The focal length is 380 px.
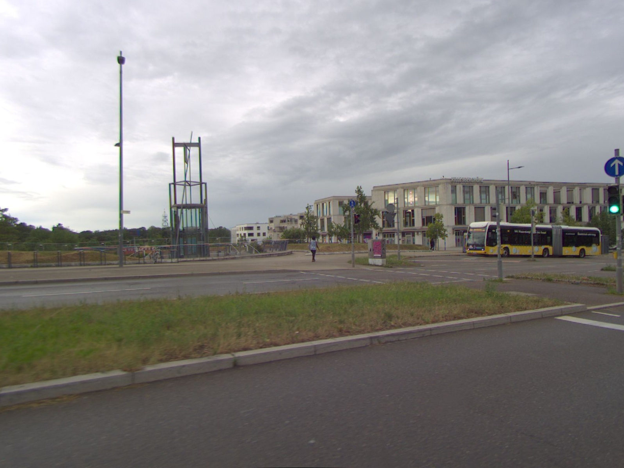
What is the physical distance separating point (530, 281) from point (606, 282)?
2.15 m

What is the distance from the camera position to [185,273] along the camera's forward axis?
14.4 m

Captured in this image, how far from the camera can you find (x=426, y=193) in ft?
246

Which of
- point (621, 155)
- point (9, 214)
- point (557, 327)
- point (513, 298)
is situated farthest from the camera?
point (9, 214)

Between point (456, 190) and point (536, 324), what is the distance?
236 ft

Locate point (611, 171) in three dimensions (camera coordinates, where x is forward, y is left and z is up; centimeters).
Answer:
(1161, -886, 178)

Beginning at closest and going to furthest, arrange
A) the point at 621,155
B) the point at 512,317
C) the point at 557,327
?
the point at 557,327
the point at 512,317
the point at 621,155

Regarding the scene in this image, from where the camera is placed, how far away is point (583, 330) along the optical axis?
21.2 ft

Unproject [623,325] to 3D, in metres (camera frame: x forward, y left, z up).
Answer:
(6.99, -5.56, -1.56)

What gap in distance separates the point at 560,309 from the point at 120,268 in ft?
47.4

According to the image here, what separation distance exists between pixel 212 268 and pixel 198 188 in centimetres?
2507

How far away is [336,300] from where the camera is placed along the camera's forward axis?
739 centimetres

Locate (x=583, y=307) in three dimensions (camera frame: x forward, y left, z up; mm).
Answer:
(8461, -5872, -1525)

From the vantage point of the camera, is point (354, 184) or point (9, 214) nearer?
point (354, 184)

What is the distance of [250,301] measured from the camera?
741 cm

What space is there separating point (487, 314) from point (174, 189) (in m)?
36.6

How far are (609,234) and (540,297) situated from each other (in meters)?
76.1

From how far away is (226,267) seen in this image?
53.5ft

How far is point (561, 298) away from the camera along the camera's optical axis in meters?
8.87

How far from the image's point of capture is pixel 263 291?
914 centimetres

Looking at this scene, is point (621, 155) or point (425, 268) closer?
point (621, 155)

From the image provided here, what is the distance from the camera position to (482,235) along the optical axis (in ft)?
123

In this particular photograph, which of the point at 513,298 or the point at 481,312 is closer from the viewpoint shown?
the point at 481,312
